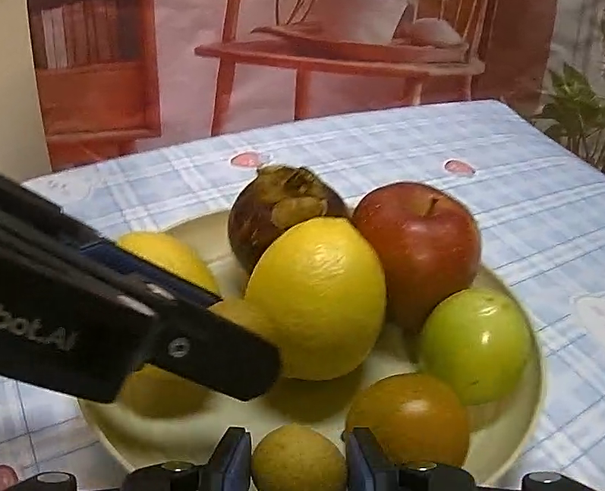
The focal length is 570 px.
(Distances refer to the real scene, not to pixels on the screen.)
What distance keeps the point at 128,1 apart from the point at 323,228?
736 millimetres

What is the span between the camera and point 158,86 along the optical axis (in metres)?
0.874

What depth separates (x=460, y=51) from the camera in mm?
878

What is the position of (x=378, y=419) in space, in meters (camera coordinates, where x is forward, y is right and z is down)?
(0.175, 0.025, 0.055)

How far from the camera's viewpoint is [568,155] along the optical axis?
0.491 m

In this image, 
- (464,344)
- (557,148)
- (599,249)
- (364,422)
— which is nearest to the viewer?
(364,422)

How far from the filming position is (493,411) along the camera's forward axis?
21.3 centimetres

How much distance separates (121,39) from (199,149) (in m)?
0.511

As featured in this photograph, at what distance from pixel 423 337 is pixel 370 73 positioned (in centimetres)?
74.9

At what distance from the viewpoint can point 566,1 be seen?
2.693 ft

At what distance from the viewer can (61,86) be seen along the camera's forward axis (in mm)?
851

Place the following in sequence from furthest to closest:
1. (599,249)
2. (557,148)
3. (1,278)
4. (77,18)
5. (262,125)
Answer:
(262,125)
(77,18)
(557,148)
(599,249)
(1,278)

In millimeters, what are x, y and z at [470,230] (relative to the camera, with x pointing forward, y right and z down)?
(239, 73, -7)

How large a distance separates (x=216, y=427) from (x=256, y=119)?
0.774m

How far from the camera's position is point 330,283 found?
204 mm

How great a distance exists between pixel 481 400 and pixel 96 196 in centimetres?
27.7

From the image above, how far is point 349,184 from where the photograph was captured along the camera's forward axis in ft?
1.275

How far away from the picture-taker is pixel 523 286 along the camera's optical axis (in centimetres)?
30.6

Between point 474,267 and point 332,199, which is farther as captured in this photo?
point 332,199

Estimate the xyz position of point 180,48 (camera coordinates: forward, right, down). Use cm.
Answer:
(84.5, -19.0, -31.5)

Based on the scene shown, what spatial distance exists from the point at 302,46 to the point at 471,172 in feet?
1.733

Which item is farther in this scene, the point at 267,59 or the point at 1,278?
the point at 267,59

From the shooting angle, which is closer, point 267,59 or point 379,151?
point 379,151
